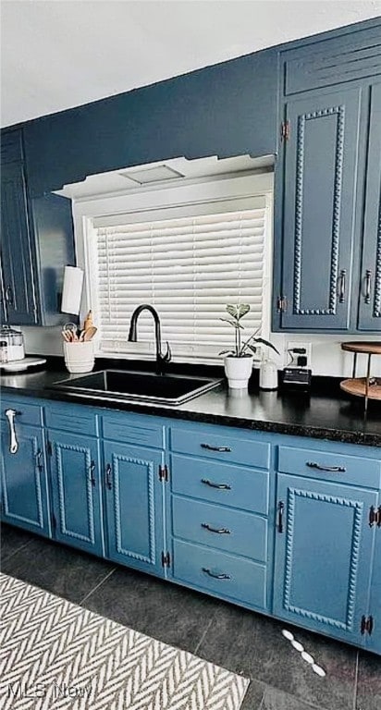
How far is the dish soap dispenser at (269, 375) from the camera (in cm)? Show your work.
Opposite edges: (268, 356), (268, 391)
Physical size ≈ 16.8 cm
Size in the image = 391 - 356 = 35 px
Focal length ≈ 400 px
Distance from the camera = focal length · physical size / size in the image = 400 · 16.8 / 35 = 192.0 cm
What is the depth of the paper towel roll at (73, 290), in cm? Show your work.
Opposite edges: (74, 266), (69, 314)
Physical size ≈ 30.7 cm
Size in the image = √((74 - 69)² + (314 - 266)²) = 48 px
Distance from the camera = focal length · physical size / size in the image = 400 · 30.7 / 48 = 255.8 cm
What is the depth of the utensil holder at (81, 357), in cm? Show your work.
Opposite edges: (79, 341), (79, 374)
Physical size ≈ 19.6 cm
Size in the image = 374 - 341 = 33 px
Distance from the camera = focal length · physical size / size in the image = 400 · 19.6 / 33 = 237.6 cm
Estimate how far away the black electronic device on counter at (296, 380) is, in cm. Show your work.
Opposite edges: (281, 378), (311, 378)
Physical size ≈ 14.9 cm
Size in the image = 311 - 281 = 30 px
Distance from the camera = focal length · physical size / size in the image = 400 · 14.9 / 30 = 198.7 cm
